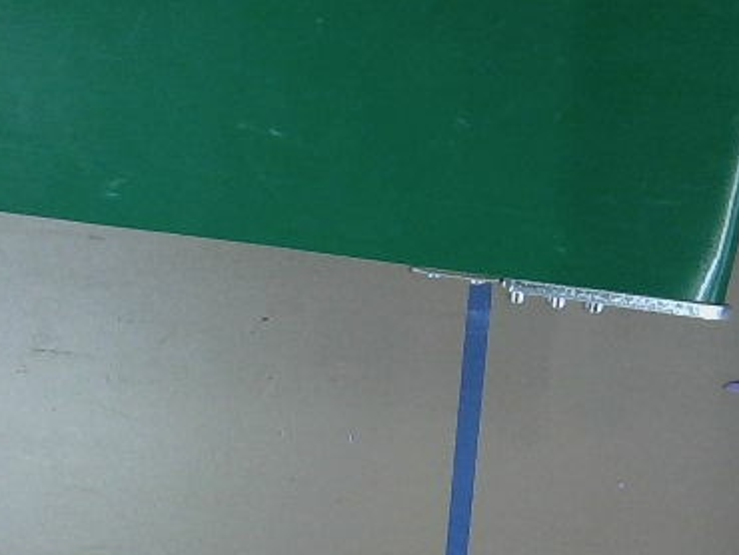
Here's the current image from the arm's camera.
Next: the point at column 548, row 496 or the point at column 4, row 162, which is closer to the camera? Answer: point at column 4, row 162
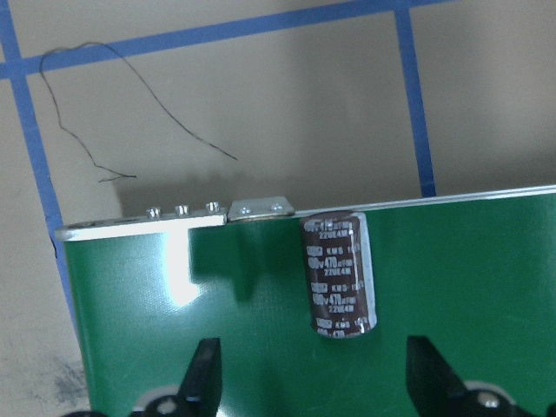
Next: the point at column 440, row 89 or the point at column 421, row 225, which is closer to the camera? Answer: point at column 421, row 225
